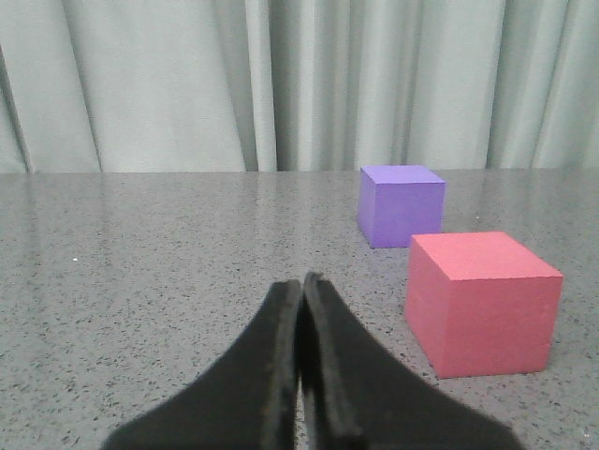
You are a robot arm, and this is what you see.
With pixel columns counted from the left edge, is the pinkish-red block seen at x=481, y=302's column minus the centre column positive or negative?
Positive.
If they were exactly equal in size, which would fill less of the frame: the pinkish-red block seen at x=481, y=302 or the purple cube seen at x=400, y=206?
The purple cube.
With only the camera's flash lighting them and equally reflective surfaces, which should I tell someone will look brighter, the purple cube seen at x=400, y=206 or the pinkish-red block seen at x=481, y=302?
The pinkish-red block.
